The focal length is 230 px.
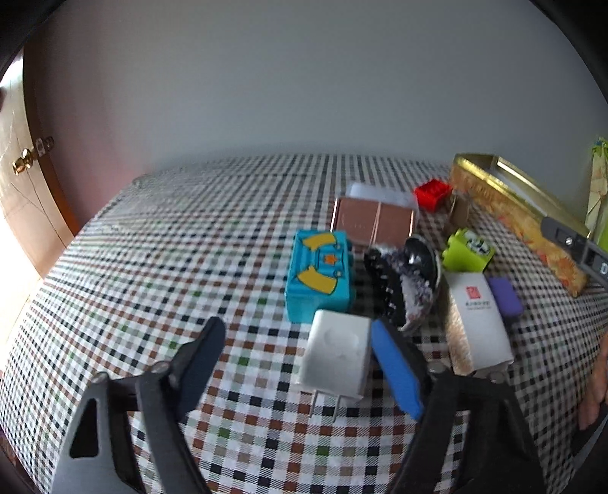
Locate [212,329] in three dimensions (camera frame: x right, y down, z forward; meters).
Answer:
(-0.037, 0.031, 0.091)

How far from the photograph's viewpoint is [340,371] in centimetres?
10.4

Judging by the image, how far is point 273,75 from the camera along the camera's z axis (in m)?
0.297

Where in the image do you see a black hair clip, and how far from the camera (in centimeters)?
(383, 281), 14.4 centimeters

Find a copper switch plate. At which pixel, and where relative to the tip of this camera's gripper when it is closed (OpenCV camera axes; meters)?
(374, 224), offset (0.062, -0.061, 0.054)

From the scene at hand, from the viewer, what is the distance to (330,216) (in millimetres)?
232

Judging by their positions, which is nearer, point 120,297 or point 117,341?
point 117,341

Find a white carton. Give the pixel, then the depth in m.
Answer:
(475, 319), 0.108 m

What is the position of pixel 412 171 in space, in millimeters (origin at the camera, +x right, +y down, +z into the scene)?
(181, -136, 326)

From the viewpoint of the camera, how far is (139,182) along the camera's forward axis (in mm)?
367

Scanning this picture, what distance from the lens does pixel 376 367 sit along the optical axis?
0.121 m

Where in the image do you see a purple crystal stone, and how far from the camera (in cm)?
[414, 292], 12.6 cm

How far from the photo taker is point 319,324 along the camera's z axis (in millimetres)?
124

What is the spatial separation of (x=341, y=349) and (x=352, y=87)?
38.1 cm

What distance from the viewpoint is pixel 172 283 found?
6.90 inches

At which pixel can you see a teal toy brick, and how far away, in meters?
(319, 273), 0.138 meters

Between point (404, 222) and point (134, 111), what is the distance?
0.537 m

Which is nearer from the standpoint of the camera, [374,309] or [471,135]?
[374,309]

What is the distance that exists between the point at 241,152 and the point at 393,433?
0.447 meters

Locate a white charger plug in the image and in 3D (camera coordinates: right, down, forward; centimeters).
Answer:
[338,357], at (2.0, 5.1, 10.9)

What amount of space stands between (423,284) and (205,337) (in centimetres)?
12.4

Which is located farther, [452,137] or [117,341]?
[452,137]

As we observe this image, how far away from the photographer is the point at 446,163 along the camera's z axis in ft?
1.192
